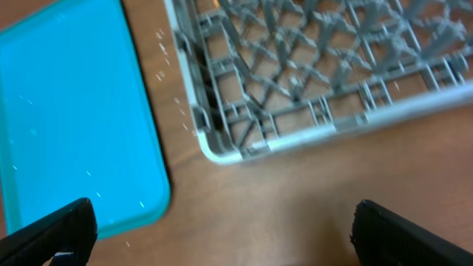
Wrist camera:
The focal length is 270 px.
Input: The teal tray at pixel column 78, row 143 is on the left or the right of the end effector?
Output: left
Input: Along the line the hand is pointing, how far ahead of the fingertips does the teal tray at pixel column 78, row 143 lie? Roughly is fine.
Output: 32 cm
